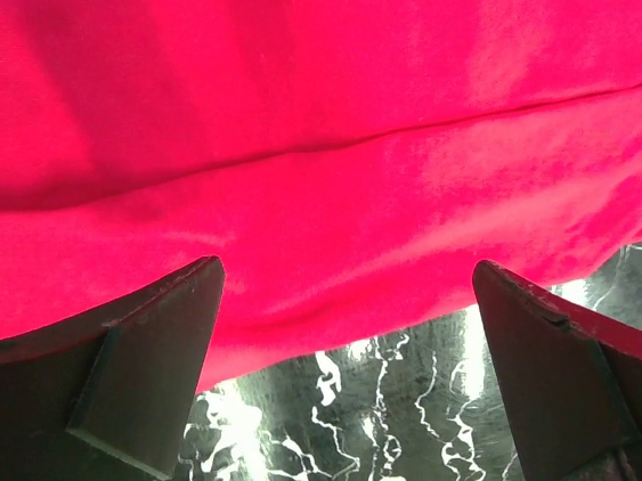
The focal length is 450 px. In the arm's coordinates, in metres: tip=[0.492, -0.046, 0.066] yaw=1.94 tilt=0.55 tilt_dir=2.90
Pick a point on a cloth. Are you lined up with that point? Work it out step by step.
Cloth: pixel (357, 116)
Going straight down, the gripper lands at: (311, 213)
Gap right in the picture ≈ 0.020 m
Gap up in the picture ≈ 0.041 m
Picture right, in the arm's axes = (cos(yaw), sin(yaw)) = (cos(1.94), sin(1.94)) = (-0.361, 0.933)
Picture up, in the arm's axes = (-sin(yaw), cos(yaw)) = (-0.933, -0.361)
Move = gap right · picture right + gap up · picture up = 0.020 · (-0.361, 0.933) + 0.041 · (-0.933, -0.361) = (-0.045, 0.004) m
Target = tip + move = (0.492, -0.046) + (-0.045, 0.004) = (0.447, -0.042) m
Length of the move = √((-0.045)² + 0.004²) = 0.045 m
Lined up (within 0.02 m)? 0.045 ≥ 0.02, so no
